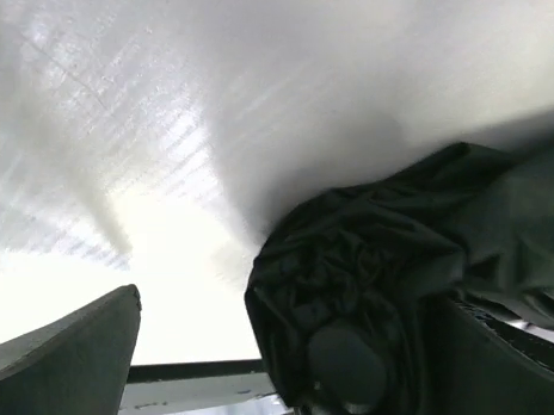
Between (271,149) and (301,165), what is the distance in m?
0.01

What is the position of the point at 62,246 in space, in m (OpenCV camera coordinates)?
(-0.060, 0.011, 0.131)

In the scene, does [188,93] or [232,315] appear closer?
[188,93]

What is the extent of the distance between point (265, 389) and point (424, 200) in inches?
15.85

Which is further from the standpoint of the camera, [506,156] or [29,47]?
[506,156]

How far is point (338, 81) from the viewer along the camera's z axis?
0.330ft

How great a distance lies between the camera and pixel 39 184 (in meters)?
0.10

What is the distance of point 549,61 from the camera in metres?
0.11

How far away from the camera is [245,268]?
18.3 cm

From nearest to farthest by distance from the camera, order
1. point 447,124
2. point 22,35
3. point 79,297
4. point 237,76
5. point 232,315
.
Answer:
point 22,35, point 237,76, point 447,124, point 79,297, point 232,315

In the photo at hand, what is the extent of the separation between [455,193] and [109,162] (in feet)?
0.32

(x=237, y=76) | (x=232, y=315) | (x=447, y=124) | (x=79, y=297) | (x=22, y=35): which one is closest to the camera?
(x=22, y=35)

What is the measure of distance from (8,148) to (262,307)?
78mm

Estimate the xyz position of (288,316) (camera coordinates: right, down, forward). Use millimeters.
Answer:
(3, 31, 133)

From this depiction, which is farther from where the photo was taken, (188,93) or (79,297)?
(79,297)

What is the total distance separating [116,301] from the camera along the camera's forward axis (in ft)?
0.42

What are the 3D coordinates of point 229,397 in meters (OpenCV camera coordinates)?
(-0.051, 0.197, 0.476)

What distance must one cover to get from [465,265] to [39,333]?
112 mm

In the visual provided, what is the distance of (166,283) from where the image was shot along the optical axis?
175 millimetres

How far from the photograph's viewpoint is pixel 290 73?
0.311 ft

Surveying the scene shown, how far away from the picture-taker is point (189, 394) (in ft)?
1.29

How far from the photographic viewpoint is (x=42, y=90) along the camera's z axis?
0.267 ft
